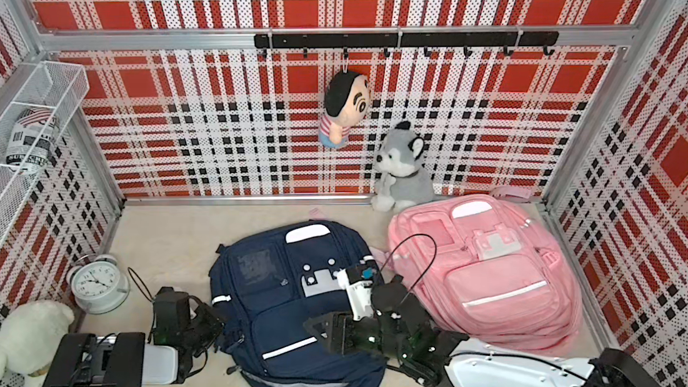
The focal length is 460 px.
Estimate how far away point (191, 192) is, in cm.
128.1
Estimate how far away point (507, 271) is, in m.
1.040
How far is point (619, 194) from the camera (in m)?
1.008
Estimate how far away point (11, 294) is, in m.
0.854
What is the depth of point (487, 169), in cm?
122.8
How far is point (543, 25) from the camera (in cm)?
91.0
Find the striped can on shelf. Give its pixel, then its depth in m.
(33, 134), 0.765 m
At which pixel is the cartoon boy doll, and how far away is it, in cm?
(347, 94), 91.8 cm
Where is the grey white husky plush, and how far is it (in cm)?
(402, 184), 112.8 cm
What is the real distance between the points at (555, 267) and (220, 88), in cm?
86.2
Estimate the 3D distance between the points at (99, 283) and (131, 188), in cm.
33.5
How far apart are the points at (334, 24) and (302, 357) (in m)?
0.669
